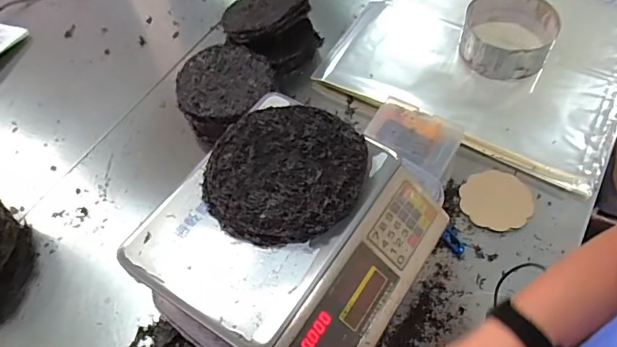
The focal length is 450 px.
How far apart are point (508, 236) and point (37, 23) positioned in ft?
4.221

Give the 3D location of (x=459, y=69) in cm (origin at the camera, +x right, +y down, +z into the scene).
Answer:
(36.6, -24.8, 106.4)

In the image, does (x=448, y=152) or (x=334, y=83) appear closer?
(x=448, y=152)

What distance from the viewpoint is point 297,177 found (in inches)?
22.50

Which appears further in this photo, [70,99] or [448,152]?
[70,99]

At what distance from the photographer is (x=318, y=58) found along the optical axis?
119.7 centimetres

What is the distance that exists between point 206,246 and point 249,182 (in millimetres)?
95

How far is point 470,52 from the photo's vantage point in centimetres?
103.6

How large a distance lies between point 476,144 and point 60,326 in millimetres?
876

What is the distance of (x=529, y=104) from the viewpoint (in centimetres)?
99.9

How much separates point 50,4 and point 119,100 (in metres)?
0.425

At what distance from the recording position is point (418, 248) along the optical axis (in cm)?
61.6

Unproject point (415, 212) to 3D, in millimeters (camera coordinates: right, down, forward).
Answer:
(156, 57, 630)

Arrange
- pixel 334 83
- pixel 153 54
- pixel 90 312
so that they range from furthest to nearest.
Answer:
1. pixel 153 54
2. pixel 334 83
3. pixel 90 312

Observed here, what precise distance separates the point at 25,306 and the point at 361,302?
2.161 ft

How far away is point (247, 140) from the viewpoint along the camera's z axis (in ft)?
2.006

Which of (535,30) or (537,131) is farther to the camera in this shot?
(535,30)

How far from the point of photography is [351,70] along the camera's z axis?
104.4 cm

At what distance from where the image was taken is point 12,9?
131.1 cm

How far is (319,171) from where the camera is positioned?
1.891 ft

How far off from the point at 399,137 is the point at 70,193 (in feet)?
2.273

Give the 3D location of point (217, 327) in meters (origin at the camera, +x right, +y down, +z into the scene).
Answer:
(-0.102, 0.177, 0.506)

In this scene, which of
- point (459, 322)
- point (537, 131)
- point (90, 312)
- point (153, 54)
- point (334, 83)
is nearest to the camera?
point (459, 322)
